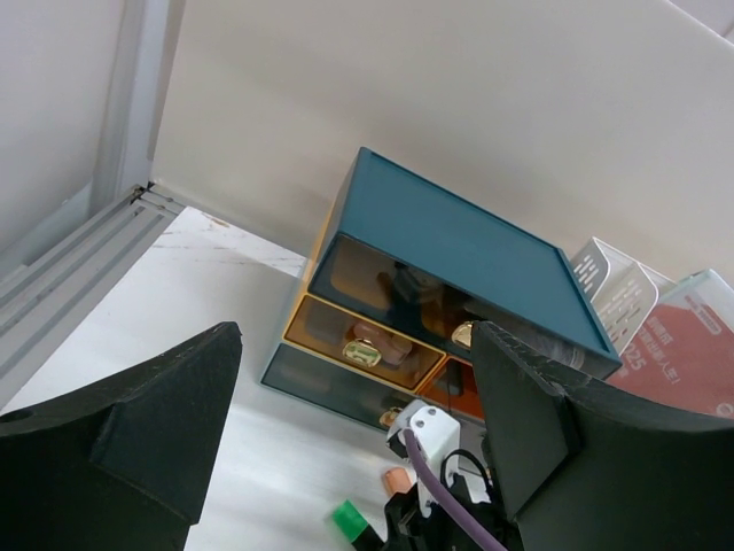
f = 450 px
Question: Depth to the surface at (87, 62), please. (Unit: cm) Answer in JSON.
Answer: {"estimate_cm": 56.2}

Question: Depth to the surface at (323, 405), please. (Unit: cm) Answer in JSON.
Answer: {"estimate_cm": 53.7}

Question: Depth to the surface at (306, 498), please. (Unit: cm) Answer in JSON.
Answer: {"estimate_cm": 44.7}

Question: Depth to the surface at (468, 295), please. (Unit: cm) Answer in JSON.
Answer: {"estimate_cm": 43.1}

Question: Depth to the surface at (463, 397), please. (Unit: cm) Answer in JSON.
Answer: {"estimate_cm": 51.9}

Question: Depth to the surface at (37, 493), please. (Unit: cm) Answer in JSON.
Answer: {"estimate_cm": 6.0}

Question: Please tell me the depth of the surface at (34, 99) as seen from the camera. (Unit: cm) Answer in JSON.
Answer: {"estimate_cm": 49.3}

